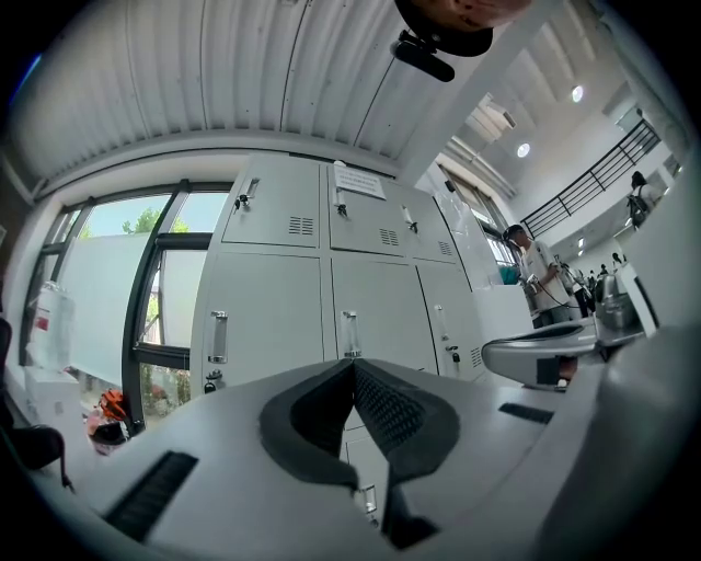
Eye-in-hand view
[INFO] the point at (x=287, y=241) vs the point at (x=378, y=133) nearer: the point at (x=287, y=241)
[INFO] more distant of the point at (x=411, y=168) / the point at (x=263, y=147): the point at (x=411, y=168)
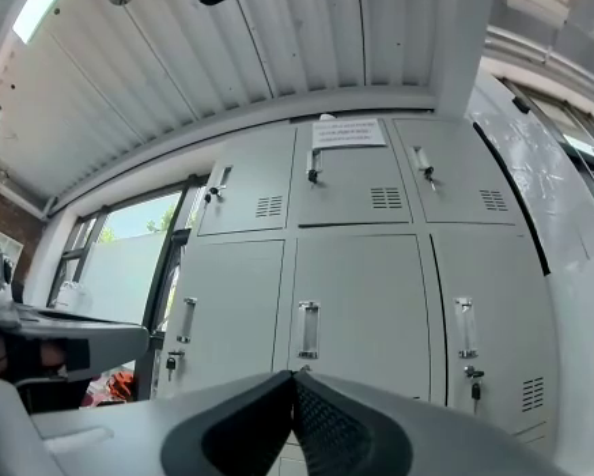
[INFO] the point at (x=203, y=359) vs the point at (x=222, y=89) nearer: the point at (x=203, y=359)
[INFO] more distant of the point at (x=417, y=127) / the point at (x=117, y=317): the point at (x=117, y=317)
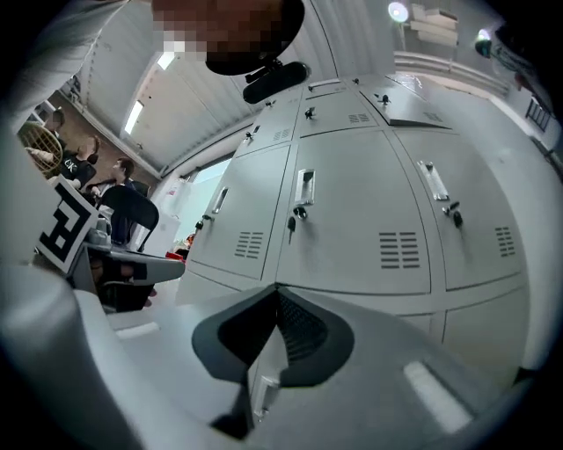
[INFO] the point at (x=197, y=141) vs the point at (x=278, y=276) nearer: the point at (x=278, y=276)
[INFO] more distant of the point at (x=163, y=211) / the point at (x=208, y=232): the point at (x=163, y=211)
